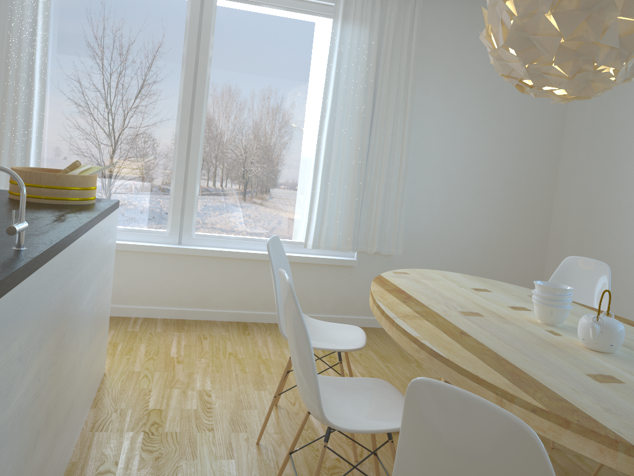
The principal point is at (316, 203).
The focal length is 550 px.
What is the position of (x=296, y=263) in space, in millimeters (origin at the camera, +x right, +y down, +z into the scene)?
(-156, 462, 4242)

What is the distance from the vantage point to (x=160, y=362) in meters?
3.22

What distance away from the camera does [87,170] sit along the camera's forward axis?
9.09 ft

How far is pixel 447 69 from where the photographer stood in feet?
14.3

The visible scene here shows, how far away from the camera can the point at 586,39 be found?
5.77 feet

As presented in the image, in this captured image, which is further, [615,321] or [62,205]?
[62,205]

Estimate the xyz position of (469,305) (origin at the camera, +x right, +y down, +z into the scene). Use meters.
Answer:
(0.66, 0.44, 2.36)

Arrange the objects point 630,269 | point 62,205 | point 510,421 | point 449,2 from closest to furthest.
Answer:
point 510,421, point 62,205, point 630,269, point 449,2

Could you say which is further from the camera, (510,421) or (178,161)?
(178,161)

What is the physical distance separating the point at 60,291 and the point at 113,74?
260cm

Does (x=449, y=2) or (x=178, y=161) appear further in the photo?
(x=449, y=2)

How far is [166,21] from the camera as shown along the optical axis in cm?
396

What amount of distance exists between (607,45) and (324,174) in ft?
8.31

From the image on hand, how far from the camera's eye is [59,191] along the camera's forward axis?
2.48 meters

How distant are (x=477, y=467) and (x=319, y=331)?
1.75m

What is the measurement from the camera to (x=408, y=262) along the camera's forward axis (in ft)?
14.6

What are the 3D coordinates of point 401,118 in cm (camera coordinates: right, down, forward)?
(66, -66, 425)

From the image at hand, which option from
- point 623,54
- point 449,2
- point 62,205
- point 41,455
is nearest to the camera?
point 41,455

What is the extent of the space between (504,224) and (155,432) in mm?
3273

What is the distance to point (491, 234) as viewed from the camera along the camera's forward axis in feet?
15.0

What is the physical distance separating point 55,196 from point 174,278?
5.55 ft

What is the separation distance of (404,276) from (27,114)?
107 inches

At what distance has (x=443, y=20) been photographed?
14.2ft
